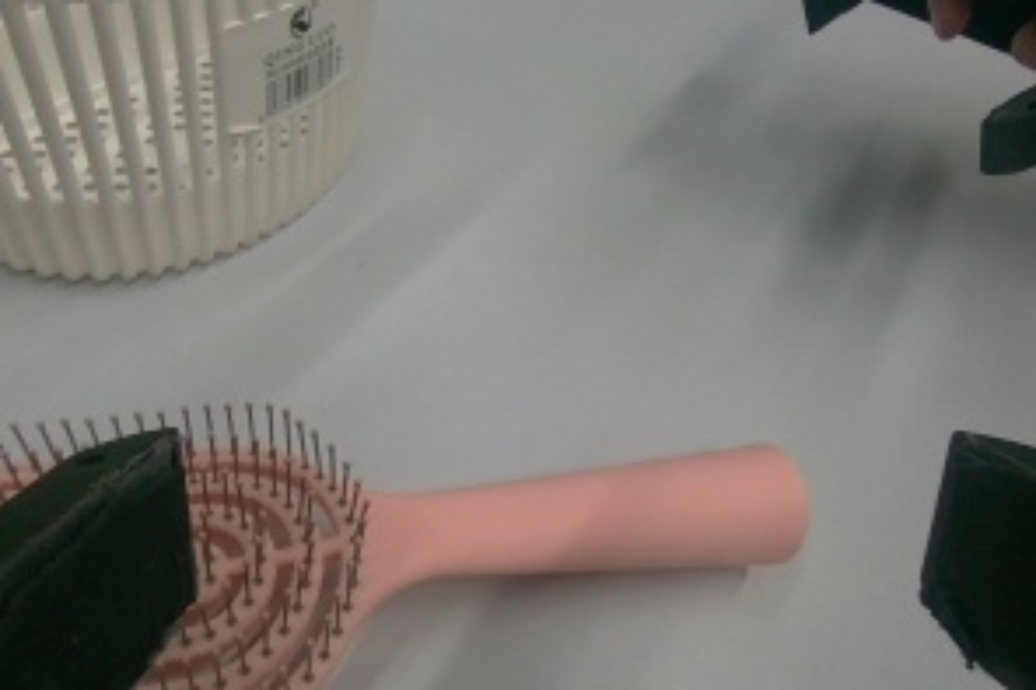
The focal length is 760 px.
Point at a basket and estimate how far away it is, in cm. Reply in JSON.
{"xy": [106, 127], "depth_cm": 18.1}
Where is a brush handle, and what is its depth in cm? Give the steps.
Pixel: (708, 509)
Opposite edges: (370, 548), (808, 499)
Size in pixels = sqrt((808 - 370)^2 + (548 - 499)^2) = 441 px
Real size: about 10.4 cm
Distance from the camera = focal length * real size / size in pixels = 760 * 10.4 / 441 = 17.9 cm
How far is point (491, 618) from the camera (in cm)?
18.1
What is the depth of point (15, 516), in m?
0.068
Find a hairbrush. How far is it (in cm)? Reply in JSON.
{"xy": [316, 544], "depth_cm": 16.6}
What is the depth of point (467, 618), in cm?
18.0
